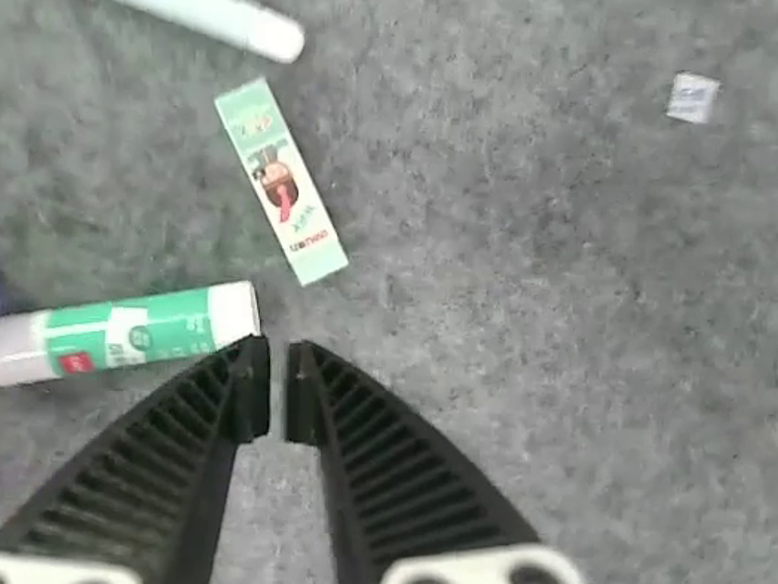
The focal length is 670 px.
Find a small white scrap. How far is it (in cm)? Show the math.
Pixel: (689, 97)
Endpoints: (686, 120), (698, 74)
Span in pixels = √((698 - 686)² + (120 - 74)²) = 48 px
Physical span ≈ 1.5 cm
Depth = focal length × physical span / span in pixels = 670 × 1.5 / 48 = 20.9 cm
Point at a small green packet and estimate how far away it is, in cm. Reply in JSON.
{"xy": [282, 182], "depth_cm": 19.7}
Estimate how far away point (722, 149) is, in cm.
21.7
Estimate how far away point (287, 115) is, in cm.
20.7
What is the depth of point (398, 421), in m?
0.109
